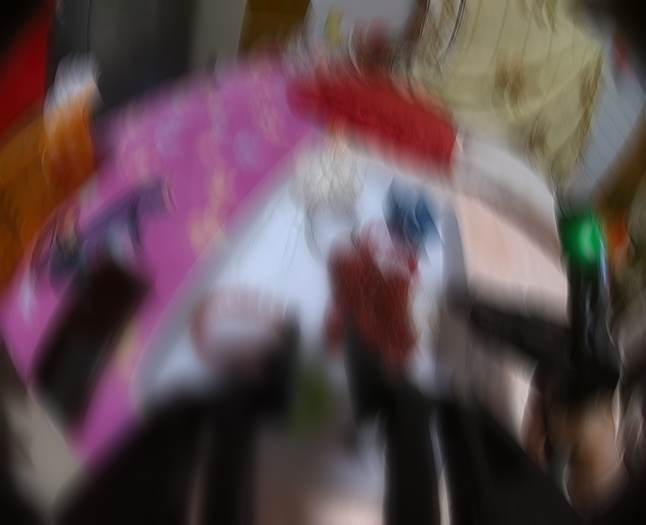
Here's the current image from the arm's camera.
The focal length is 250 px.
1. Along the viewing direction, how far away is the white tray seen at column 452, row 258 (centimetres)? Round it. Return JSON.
{"value_cm": 25}
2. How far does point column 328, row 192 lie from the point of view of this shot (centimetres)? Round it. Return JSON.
{"value_cm": 24}
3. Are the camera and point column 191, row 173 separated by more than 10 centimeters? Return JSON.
{"value": true}
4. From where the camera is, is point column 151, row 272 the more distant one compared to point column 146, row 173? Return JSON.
{"value": false}
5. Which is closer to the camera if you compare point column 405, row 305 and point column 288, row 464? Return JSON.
{"value": "point column 288, row 464"}
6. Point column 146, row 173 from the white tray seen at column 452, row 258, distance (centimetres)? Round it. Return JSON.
{"value_cm": 39}
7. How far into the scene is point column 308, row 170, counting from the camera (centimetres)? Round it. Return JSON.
{"value_cm": 26}
